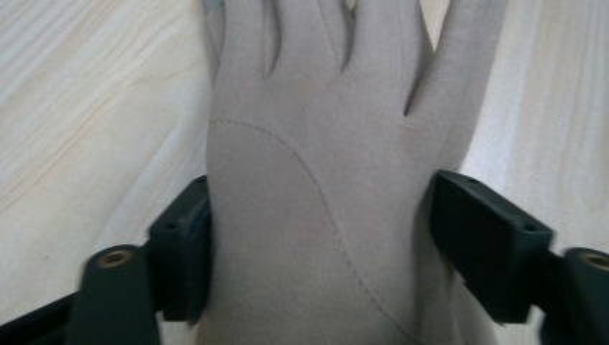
Q1. Let me know the depth of the glove at [323, 194]. Reply in plain English.
A1. The distance from the camera to the glove at [323, 194] comes out to 8.4 centimetres.

Q2. How far does the spot at pixel [592, 163] lie from the point of view of this shot? Reply in plain English.
A2. Relative to the camera, the spot at pixel [592, 163] sits at a depth of 12.7 centimetres.

Q3. Determine whether the spot at pixel [7, 115] is positioned farther from the camera than the spot at pixel [213, 220].
A3. yes

Q4. I want to know how far the spot at pixel [219, 283] is from the camera. Reply in plain English.
A4. Looking through the camera, the spot at pixel [219, 283] is about 7.6 centimetres away.

Q5. The spot at pixel [75, 85] or the spot at pixel [490, 278]: which one is nearer the camera? Reply in plain English.
A5. Of the spot at pixel [75, 85] and the spot at pixel [490, 278], the camera is closer to the spot at pixel [490, 278].

Q6. need distance the spot at pixel [85, 220] to the glove at [323, 194]
Reply in plain English.
A6. The spot at pixel [85, 220] and the glove at [323, 194] sit about 8.3 centimetres from each other.

Q7. Say the depth of the spot at pixel [85, 220]. Reply in plain English.
A7. In this image, the depth of the spot at pixel [85, 220] is roughly 10.6 centimetres.

